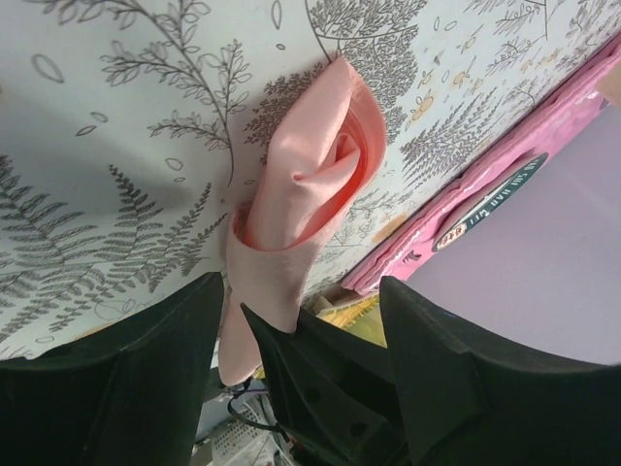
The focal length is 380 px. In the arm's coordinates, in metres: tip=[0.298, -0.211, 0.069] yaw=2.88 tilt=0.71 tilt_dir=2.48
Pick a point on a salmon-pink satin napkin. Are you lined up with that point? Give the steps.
Salmon-pink satin napkin: at (326, 150)
Going straight down, the gripper lands at: (226, 192)
Error right in the picture: about 0.035 m
Error up in the picture: about 0.025 m
Picture right, in the arm's axes = (cos(yaw), sin(yaw)) = (cos(2.88), sin(2.88)) = (-0.966, 0.259)
Picture up, in the arm's axes = (-sin(yaw), cos(yaw)) = (-0.259, -0.966)
Move = error right * picture right + error up * picture up = 0.035 * (-0.966, 0.259) + 0.025 * (-0.259, -0.966) = (-0.040, -0.015) m
New position = tip + move = (0.298, -0.211) + (-0.040, -0.015) = (0.258, -0.226) m
Distance to move = sqrt((-0.040)^2 + (-0.015)^2) = 0.043 m
Lined up (within 0.02 m)? 0.043 >= 0.02, so no
